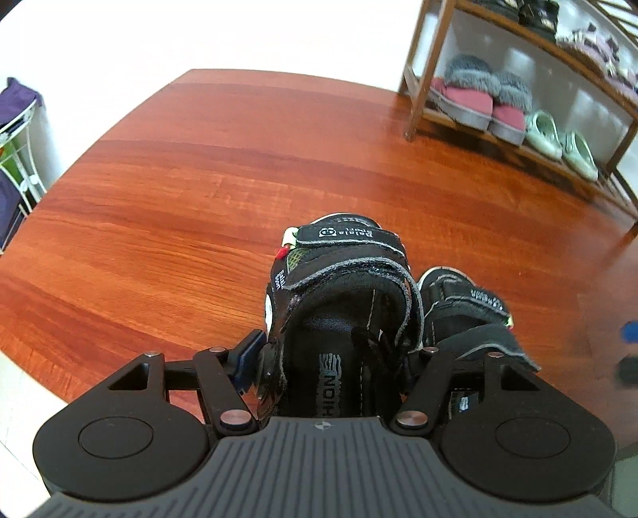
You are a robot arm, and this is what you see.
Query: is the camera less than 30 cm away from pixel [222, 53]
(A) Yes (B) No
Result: B
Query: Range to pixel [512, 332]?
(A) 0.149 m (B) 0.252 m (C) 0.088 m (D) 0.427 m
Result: B
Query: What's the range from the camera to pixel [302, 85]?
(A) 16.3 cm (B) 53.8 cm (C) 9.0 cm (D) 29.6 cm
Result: B
